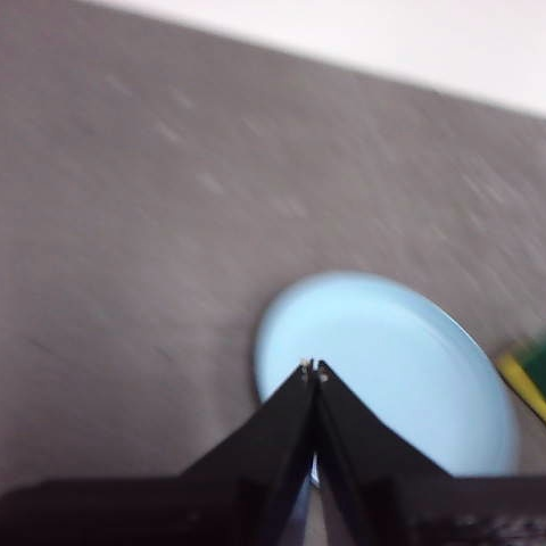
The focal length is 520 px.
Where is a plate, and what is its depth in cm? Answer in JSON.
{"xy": [397, 349], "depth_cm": 42.0}
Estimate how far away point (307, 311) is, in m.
0.399
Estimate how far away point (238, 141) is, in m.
0.539
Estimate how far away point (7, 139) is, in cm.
42.0
